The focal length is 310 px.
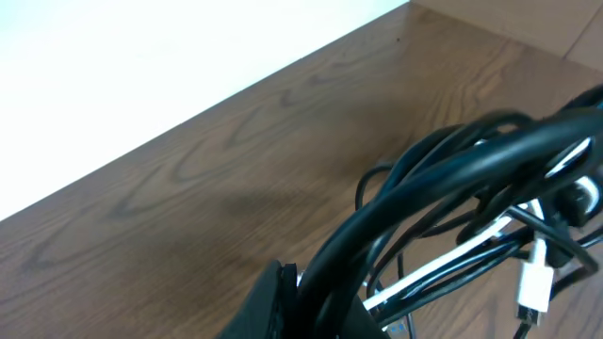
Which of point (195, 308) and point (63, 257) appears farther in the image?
point (63, 257)

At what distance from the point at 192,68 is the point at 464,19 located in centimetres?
69.8

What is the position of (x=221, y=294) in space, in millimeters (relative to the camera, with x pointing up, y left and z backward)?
(-150, 99, -367)

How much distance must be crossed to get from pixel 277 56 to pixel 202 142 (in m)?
0.24

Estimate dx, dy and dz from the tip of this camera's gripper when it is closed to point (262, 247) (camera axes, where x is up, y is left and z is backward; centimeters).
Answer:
(-6.9, 5.4, -31.0)

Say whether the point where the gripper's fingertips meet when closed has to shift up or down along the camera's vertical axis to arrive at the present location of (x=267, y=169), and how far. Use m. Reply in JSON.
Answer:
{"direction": "up", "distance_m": 0.035}

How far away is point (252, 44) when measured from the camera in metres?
0.57

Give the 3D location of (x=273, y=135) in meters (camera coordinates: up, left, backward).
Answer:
(0.060, 0.052, -0.534)

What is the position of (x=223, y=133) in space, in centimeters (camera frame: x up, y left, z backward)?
(6.4, 14.1, -53.8)

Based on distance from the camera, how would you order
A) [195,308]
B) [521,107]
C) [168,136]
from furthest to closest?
[521,107], [168,136], [195,308]

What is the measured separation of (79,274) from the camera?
15.01 inches

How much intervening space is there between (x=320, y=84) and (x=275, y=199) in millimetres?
289

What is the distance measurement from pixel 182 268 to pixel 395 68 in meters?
0.56

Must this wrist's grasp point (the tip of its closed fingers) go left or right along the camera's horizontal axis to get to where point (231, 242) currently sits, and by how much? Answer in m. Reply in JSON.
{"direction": "left", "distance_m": 0.096}

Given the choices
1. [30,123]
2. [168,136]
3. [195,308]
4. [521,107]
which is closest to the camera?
[195,308]

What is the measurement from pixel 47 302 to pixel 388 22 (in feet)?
2.85

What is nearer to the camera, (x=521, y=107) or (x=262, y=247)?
(x=262, y=247)

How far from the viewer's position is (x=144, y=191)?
460 millimetres

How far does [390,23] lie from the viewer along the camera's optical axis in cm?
78.7

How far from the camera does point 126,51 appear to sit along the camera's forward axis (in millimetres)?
423

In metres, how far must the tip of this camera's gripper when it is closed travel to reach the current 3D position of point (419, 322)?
0.32

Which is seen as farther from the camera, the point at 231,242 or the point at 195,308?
the point at 231,242

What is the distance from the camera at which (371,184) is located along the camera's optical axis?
46.7cm

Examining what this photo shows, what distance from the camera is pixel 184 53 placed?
0.48 meters

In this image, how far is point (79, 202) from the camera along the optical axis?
44.8 centimetres

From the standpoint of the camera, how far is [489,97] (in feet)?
1.96

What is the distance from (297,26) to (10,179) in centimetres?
53.2
